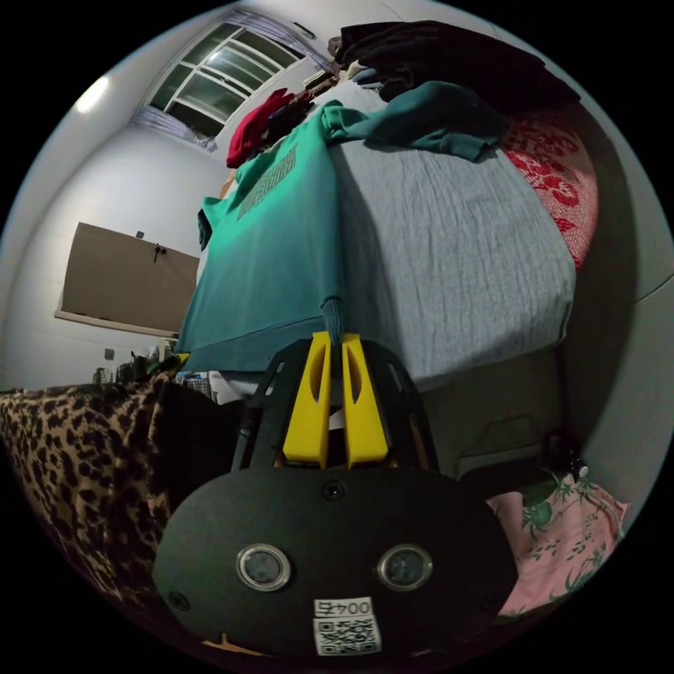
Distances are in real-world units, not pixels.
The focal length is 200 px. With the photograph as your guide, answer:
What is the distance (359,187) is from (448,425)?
3.634 feet

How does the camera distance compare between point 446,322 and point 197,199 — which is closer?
point 446,322

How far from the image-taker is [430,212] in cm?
18.1

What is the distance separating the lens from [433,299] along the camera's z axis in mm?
175

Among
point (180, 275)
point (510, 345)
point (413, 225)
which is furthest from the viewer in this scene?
point (180, 275)

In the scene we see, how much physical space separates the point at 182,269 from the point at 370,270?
244.0 centimetres

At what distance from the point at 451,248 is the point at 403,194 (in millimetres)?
107

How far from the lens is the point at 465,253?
0.158m

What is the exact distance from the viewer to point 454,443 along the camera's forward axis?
33.63 inches

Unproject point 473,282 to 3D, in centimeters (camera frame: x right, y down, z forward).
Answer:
(13.0, -5.7, 15.3)

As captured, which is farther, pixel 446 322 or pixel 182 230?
pixel 182 230

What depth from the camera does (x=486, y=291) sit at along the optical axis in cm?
14.5

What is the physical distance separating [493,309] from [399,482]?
17.1 cm

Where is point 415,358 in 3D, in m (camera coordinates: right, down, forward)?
(0.077, 0.016, 0.180)

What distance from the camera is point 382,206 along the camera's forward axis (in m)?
0.218

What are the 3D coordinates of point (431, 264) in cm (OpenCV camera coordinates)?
(9.8, -8.0, 17.8)

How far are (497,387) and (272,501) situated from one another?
113.8 centimetres

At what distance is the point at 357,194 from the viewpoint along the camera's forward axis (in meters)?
0.244

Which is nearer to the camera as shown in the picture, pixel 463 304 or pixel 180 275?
pixel 463 304

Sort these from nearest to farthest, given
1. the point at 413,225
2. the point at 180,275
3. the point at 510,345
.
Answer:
the point at 510,345, the point at 413,225, the point at 180,275

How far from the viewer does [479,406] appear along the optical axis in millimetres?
824

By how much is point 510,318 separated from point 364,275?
0.163 m

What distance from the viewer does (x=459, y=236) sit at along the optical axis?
0.162 m
